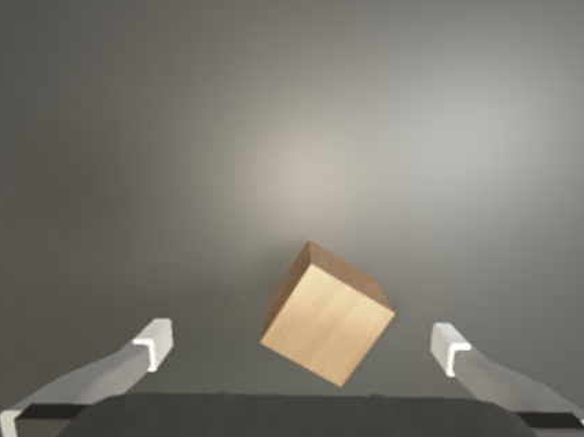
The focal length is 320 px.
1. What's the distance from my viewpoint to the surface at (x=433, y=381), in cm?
16.0
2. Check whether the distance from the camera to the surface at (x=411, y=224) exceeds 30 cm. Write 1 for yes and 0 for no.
0
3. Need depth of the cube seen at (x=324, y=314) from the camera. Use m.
0.116
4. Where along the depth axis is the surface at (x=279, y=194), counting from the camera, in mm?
145
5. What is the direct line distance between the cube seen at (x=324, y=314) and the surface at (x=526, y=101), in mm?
123
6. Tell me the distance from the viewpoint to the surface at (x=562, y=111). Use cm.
13.5
